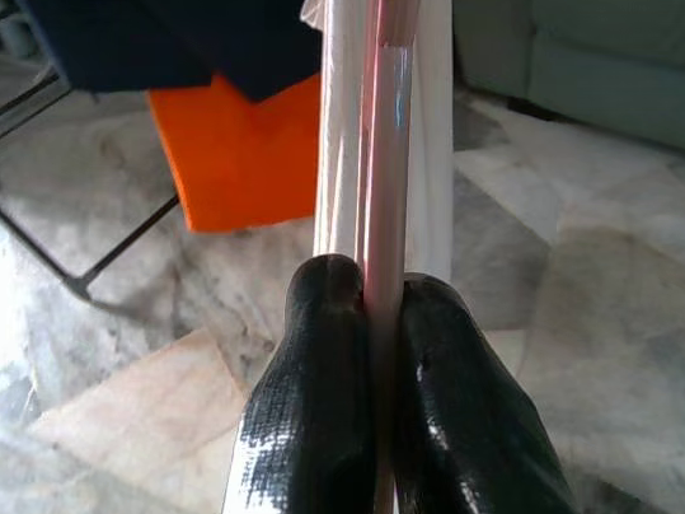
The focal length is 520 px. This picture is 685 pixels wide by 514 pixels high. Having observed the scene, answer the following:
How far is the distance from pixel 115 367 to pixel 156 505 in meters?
0.256

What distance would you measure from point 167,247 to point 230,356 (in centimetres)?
30.1

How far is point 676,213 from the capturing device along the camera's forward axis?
0.953m

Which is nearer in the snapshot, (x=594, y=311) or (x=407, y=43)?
(x=407, y=43)

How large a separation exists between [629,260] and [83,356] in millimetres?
974

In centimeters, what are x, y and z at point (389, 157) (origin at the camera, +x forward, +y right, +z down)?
(8.2, 0.7, -1.6)

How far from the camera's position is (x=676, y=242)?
3.000ft

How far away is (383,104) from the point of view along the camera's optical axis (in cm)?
8.3

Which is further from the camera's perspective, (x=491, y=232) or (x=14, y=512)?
(x=491, y=232)

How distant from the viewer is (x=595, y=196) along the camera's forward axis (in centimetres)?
99.6

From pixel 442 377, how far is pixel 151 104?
2.273ft

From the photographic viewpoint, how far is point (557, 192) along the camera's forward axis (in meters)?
1.010

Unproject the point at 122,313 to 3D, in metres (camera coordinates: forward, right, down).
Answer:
(0.935, -0.403, 0.104)

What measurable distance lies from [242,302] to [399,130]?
862 millimetres

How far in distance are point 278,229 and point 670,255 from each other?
71.3 centimetres

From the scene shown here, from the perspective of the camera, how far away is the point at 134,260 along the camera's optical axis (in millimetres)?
1013

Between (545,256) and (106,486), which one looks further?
(545,256)

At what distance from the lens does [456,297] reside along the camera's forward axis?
0.270 feet

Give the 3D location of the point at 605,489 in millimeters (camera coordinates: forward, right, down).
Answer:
(685, 351, 310)

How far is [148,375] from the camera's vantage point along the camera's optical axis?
0.852 m

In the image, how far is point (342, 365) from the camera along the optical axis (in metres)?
0.064

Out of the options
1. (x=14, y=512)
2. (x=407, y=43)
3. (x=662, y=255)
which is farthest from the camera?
(x=662, y=255)

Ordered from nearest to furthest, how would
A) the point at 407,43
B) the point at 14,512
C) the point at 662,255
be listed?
the point at 407,43 → the point at 14,512 → the point at 662,255
